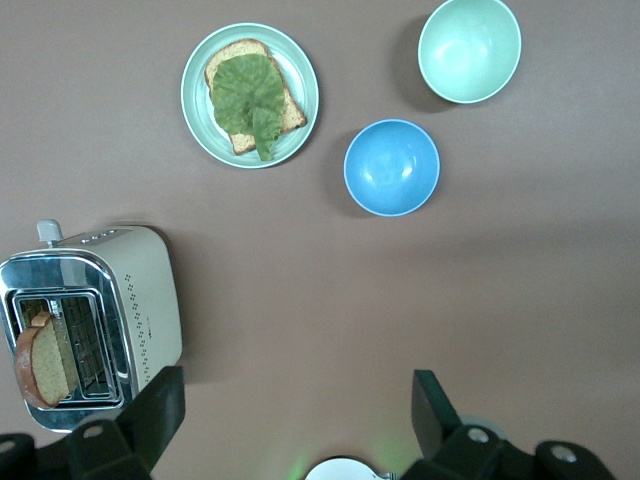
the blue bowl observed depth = 58.2 centimetres.
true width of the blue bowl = 13.6 centimetres.
